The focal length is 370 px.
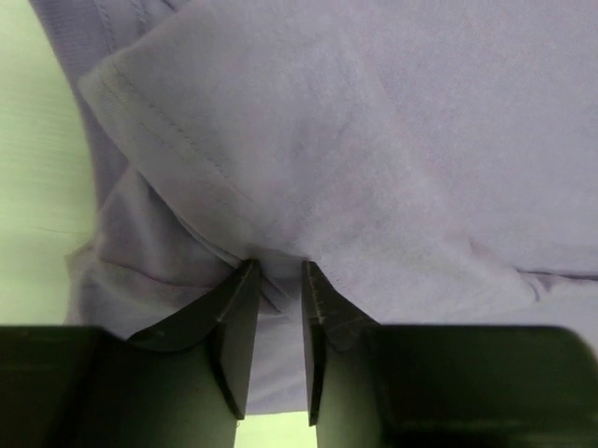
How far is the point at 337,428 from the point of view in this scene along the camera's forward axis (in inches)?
2.44

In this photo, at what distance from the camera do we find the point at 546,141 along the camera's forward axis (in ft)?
0.534

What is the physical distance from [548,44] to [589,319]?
0.677 ft

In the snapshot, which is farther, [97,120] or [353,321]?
[97,120]

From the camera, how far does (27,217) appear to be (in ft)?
0.393

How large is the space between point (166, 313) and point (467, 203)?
0.458 ft

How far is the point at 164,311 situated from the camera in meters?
0.141

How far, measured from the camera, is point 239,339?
0.351 ft

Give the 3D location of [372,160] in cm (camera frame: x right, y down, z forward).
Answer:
(3.0, -2.5, 13.8)

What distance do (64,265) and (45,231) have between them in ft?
0.050

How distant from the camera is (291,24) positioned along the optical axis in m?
0.108

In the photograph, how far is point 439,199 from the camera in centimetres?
15.9

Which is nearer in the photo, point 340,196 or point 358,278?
point 340,196

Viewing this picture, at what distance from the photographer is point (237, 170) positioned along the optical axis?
0.126m

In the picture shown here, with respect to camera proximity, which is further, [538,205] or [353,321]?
[538,205]

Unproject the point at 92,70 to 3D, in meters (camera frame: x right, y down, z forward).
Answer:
(-0.056, -0.044, 0.101)

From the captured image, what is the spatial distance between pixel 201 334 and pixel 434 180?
0.119m

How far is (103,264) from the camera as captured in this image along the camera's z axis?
12.8 centimetres

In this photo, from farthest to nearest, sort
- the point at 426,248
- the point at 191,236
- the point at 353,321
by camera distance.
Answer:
1. the point at 426,248
2. the point at 191,236
3. the point at 353,321

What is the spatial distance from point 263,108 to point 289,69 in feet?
0.047

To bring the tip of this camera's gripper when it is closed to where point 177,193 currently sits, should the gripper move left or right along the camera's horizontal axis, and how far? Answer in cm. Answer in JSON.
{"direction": "left", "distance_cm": 3.3}

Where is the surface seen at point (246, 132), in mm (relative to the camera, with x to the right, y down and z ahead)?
(-15, -31, 121)

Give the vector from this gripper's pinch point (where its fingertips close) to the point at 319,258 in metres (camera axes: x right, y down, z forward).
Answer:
(0.017, -0.004, 0.005)

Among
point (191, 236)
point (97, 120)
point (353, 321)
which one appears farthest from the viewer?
point (191, 236)

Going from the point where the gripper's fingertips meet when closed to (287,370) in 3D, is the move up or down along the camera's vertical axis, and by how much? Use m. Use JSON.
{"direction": "down", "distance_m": 0.055}

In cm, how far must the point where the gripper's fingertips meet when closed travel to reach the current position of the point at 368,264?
4.3

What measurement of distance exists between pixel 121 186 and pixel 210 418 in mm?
80
